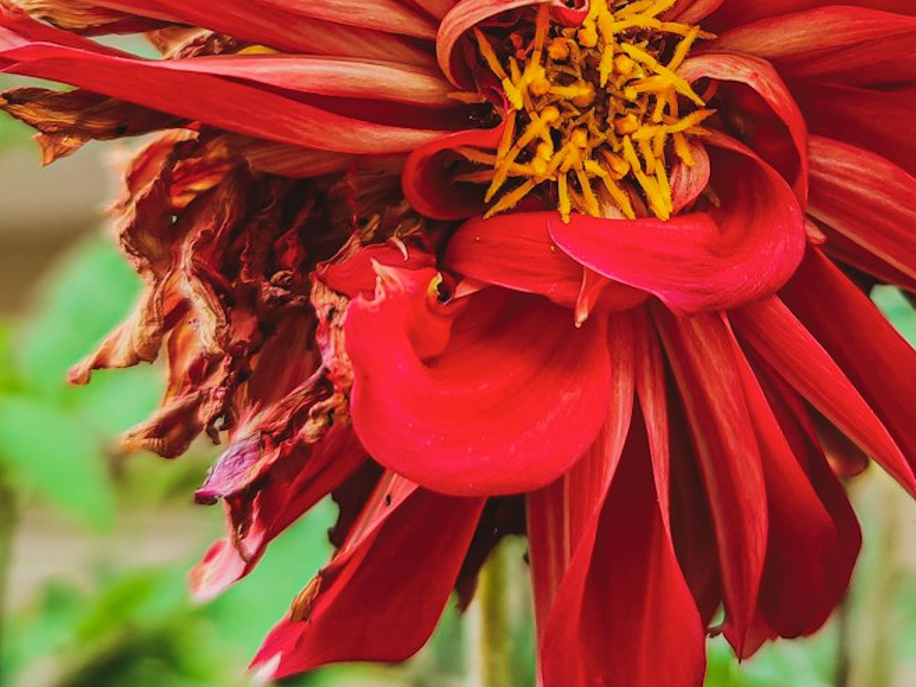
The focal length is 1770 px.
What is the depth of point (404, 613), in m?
0.18
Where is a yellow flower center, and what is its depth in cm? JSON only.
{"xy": [595, 106], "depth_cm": 19.4}
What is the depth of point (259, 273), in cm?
18.3
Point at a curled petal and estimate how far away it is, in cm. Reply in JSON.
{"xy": [471, 385], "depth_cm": 17.5}
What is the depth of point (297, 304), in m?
0.18
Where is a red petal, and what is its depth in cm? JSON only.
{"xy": [174, 87], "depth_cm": 17.1}
